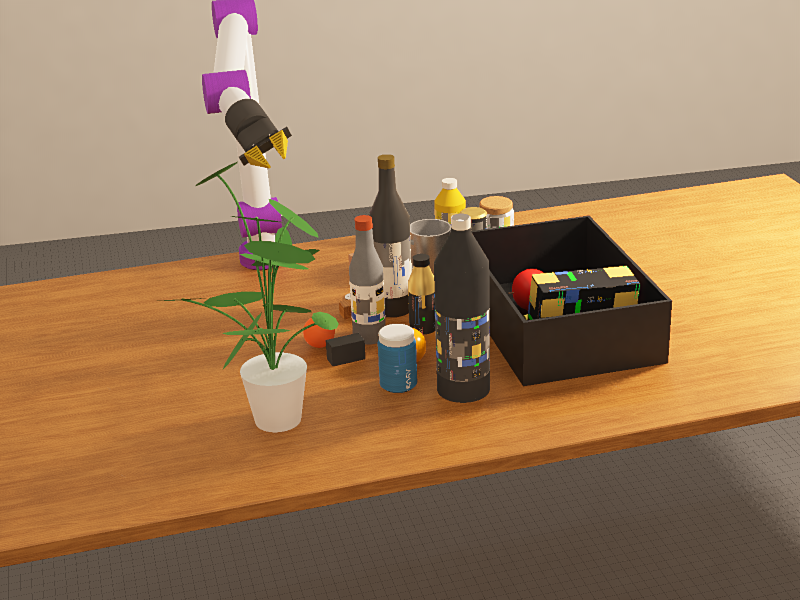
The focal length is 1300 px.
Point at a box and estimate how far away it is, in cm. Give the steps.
Location: (345, 349)
Endpoints: (327, 353), (364, 345)
Size in pixels = sqrt((364 - 327)^2 + (353 - 345)^2) = 38 px
Physical size: about 6.7 cm
Distance from the camera = focal length * physical size / size in pixels = 1300 * 6.7 / 38 = 229.2 cm
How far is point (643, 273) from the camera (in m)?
2.259
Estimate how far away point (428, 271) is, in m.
2.271
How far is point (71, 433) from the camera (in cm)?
208.7
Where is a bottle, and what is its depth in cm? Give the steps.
Location: (366, 284)
Endpoints: (362, 215), (370, 343)
Size in pixels = sqrt((370 - 362)^2 + (343 - 215)^2) = 128 px
Physical size: about 23.6 cm
Distance from the camera = focal length * physical size / size in pixels = 1300 * 23.6 / 128 = 239.7 cm
